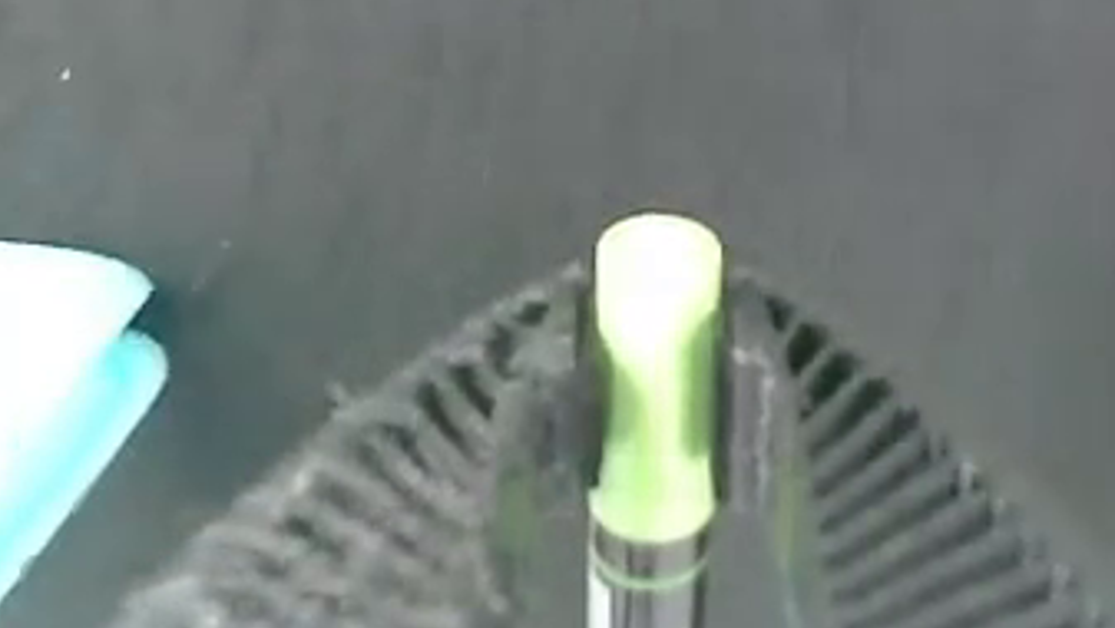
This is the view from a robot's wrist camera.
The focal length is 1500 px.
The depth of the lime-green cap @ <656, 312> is 12.4 cm.
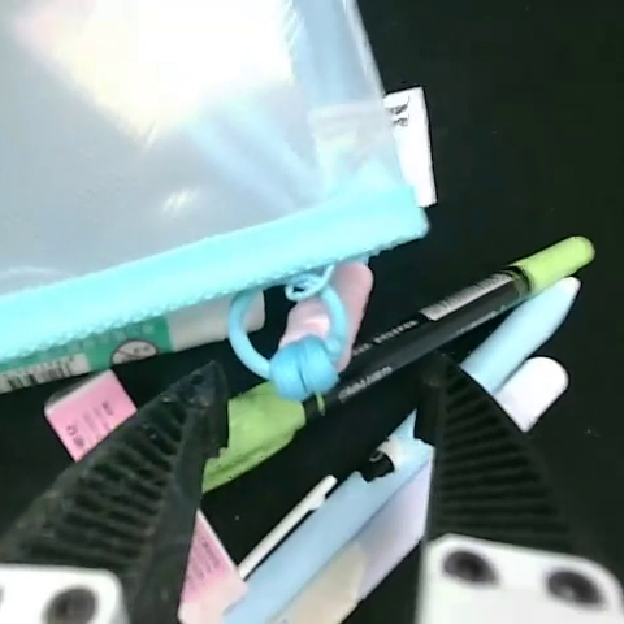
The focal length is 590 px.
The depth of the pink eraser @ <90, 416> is 12.3 cm.
